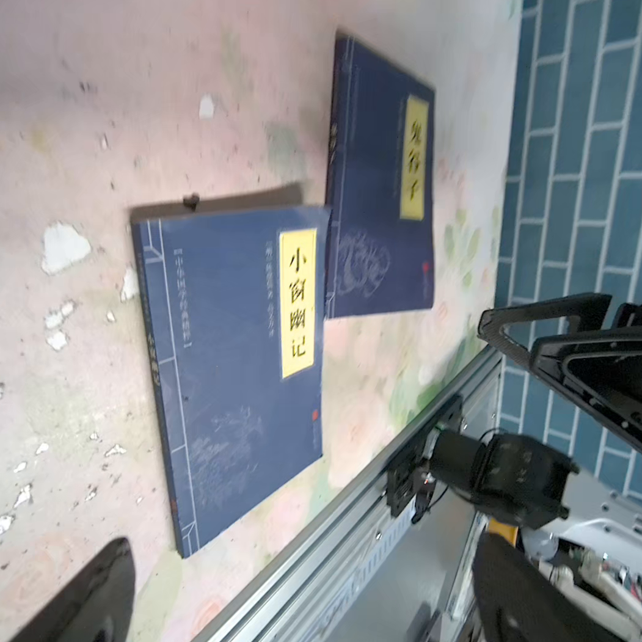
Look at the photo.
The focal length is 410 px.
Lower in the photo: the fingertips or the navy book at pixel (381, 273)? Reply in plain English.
The fingertips are lower in the photo.
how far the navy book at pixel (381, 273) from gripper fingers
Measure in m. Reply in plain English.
About 0.273 meters straight-line.
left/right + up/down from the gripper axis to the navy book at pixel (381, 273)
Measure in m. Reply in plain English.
Go 0.065 meters to the right and 0.045 meters down.
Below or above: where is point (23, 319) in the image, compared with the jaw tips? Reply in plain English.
In the image, point (23, 319) is above the jaw tips.
